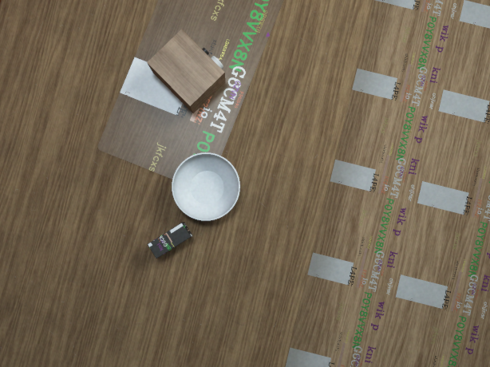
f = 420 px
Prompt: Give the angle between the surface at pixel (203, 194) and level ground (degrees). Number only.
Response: 0

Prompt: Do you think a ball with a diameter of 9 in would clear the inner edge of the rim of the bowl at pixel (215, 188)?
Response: No.

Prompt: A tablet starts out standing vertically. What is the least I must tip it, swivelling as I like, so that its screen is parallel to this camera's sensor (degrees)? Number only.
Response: 86

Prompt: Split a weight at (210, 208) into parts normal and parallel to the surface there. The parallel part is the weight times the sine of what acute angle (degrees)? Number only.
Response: 33

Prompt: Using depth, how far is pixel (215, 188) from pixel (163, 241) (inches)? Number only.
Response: 5

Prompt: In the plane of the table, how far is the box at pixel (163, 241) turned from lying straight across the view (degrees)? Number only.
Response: 32

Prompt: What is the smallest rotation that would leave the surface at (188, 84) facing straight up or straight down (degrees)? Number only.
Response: 0

